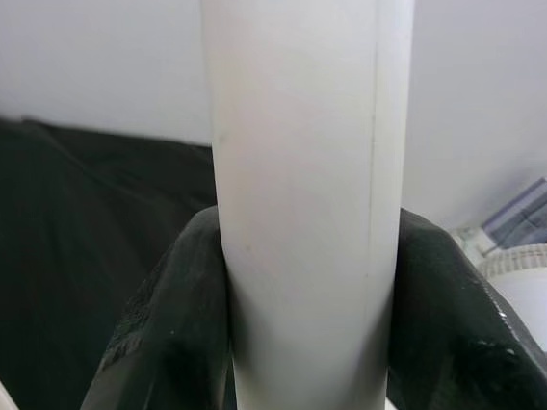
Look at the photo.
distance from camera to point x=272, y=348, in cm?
7.1
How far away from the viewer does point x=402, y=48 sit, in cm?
6.1
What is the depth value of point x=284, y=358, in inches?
2.8
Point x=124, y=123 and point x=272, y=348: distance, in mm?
398
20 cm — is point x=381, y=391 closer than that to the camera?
yes
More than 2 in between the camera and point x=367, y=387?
yes
